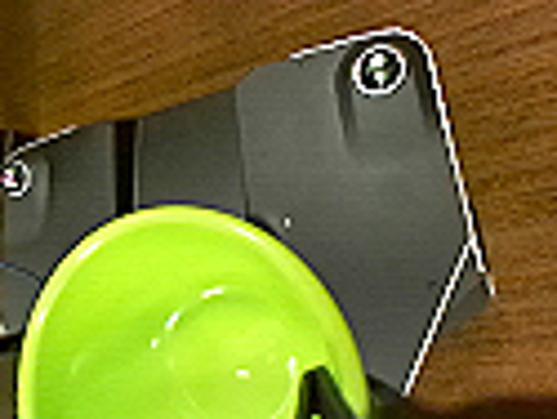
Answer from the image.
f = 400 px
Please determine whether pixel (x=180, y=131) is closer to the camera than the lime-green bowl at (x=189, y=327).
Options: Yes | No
No
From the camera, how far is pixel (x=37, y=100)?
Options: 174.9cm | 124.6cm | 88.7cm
88.7cm
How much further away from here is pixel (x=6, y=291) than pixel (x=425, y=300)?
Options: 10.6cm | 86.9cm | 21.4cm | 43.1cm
21.4cm
